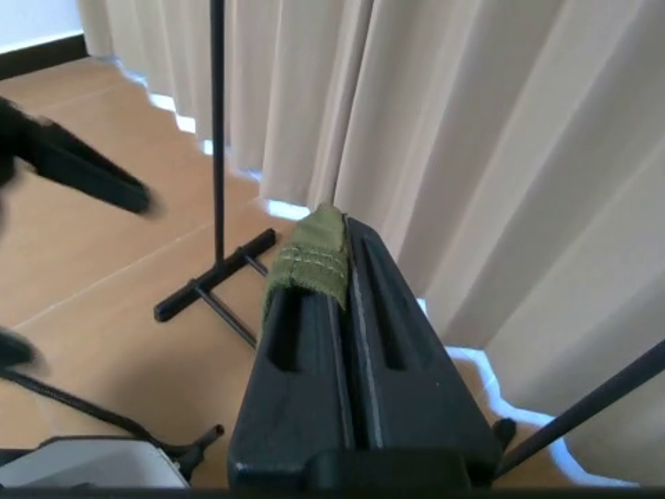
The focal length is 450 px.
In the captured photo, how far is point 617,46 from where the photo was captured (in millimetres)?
600

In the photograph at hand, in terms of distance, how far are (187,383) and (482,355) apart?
2.230 ft

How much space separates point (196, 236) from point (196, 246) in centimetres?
3.5

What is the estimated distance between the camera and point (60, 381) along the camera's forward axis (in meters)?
0.95

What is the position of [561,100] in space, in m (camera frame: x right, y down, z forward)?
(0.334, -0.219, 0.687)

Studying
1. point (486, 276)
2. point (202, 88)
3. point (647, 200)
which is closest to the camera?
point (647, 200)

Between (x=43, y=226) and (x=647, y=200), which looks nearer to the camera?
(x=647, y=200)

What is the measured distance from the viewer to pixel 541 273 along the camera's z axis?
85.0 centimetres

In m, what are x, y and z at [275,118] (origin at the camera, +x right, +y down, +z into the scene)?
(-0.130, -0.290, 0.997)

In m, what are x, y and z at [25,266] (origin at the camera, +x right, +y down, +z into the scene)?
(-0.801, 0.045, 1.119)

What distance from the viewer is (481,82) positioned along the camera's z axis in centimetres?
70.3

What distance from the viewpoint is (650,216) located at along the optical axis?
68.3cm

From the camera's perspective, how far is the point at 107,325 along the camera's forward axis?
1.05m

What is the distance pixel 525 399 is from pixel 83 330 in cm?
102.7

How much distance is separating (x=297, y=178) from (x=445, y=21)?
0.51 metres

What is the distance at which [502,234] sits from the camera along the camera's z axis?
87.3 cm

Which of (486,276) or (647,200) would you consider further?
(486,276)

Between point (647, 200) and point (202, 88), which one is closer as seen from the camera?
point (647, 200)

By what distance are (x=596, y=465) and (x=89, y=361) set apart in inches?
44.06

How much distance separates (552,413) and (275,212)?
83.7 cm

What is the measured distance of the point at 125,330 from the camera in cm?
104.4

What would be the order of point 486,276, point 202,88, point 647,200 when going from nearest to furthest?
point 647,200 → point 486,276 → point 202,88

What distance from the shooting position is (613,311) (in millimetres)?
801
